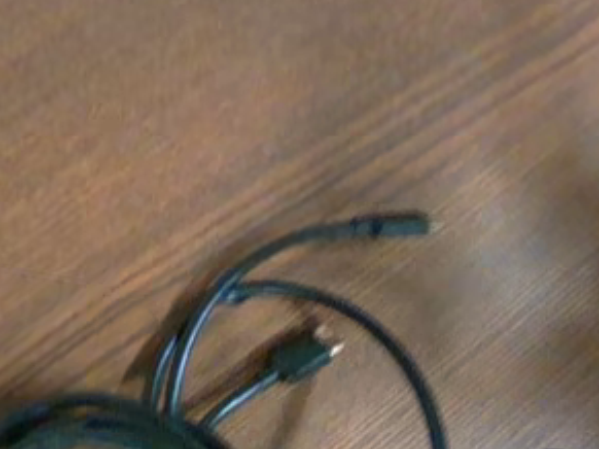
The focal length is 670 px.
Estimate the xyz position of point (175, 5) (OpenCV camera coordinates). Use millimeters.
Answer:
(-54, -95, 289)

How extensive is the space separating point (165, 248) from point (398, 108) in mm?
118

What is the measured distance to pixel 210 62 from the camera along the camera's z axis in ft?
0.934

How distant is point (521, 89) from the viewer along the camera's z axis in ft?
1.025

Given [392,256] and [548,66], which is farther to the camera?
[548,66]

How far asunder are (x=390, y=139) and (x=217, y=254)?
9.0cm

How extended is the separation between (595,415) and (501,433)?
41 mm

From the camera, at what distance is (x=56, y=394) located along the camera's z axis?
0.234 metres

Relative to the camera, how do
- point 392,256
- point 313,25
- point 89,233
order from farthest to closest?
point 313,25 → point 392,256 → point 89,233

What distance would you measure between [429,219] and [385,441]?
91mm

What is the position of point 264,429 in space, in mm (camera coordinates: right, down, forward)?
(-14, 77, 248)

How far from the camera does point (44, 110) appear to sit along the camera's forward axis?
26.3cm

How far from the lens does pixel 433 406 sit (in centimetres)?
26.1

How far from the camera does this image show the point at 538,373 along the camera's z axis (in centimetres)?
27.7

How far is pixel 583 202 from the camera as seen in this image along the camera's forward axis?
0.993 ft

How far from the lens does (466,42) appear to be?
0.313 metres

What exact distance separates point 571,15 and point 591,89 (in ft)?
0.124

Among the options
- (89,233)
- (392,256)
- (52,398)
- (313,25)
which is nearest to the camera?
(52,398)

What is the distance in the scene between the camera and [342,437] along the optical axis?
0.831ft

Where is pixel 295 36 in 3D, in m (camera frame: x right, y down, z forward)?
(-0.003, -0.082, 0.296)

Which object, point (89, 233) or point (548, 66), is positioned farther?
point (548, 66)

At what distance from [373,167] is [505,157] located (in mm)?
59
